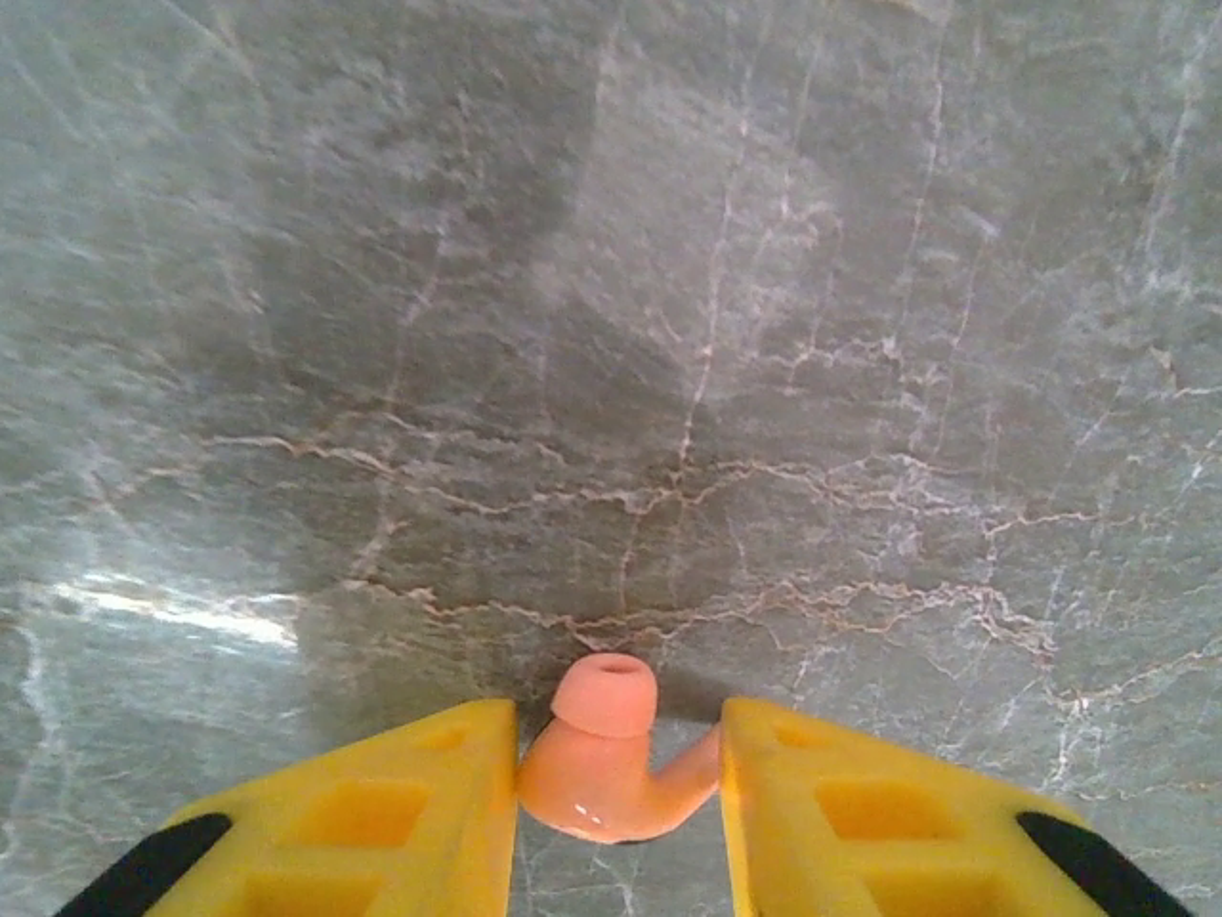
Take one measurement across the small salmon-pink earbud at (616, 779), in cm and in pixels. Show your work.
Physical size: about 1.9 cm
Edge pixels: (588, 840), (656, 699)
Apparent size = sqrt((656 - 588)^2 + (840 - 699)^2) = 157 px
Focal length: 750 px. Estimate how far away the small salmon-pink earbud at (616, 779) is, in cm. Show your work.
Distance from the camera = focal length * physical size / apparent size = 750 * 1.9 / 157 = 9.1 cm
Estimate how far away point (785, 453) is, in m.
0.090
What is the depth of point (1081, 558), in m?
0.109
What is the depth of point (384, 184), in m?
0.069
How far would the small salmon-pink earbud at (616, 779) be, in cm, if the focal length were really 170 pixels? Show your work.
Distance from the camera = focal length * physical size / apparent size = 170 * 1.9 / 157 = 2.1 cm
